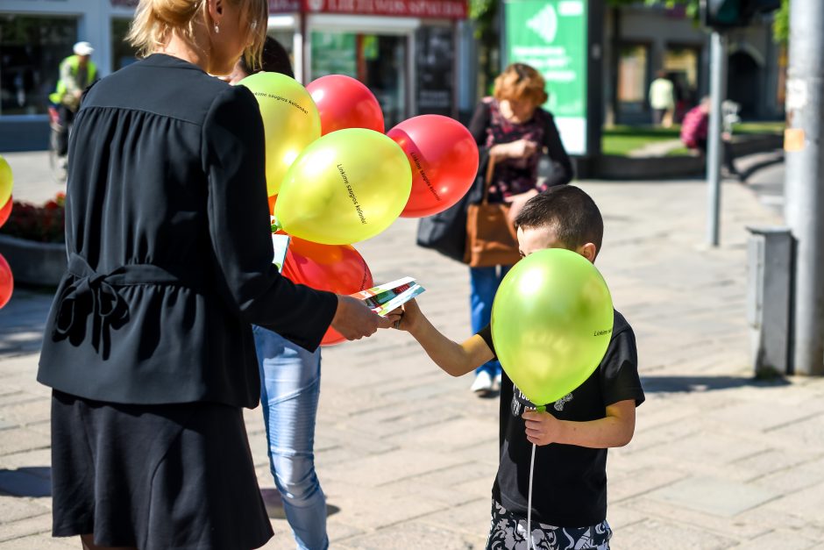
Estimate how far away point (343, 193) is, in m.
2.586
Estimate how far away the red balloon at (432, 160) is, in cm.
304.7
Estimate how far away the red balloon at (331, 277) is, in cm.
276.4
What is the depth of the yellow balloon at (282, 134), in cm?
273.0
